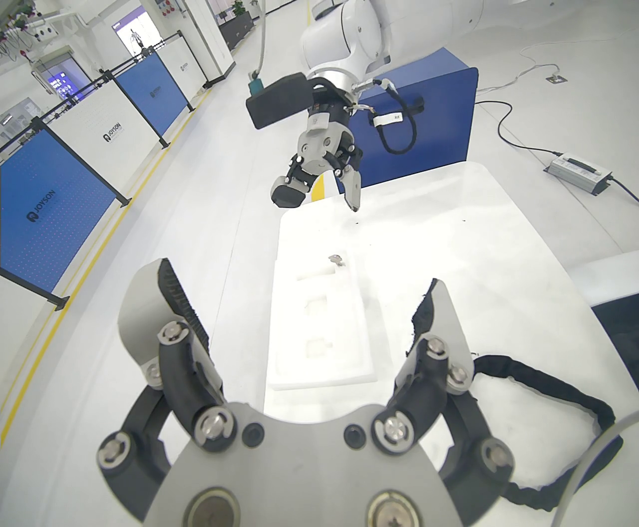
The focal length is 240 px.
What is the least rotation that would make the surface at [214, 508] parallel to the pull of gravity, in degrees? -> 66
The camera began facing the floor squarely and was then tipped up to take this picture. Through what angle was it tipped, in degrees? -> 41
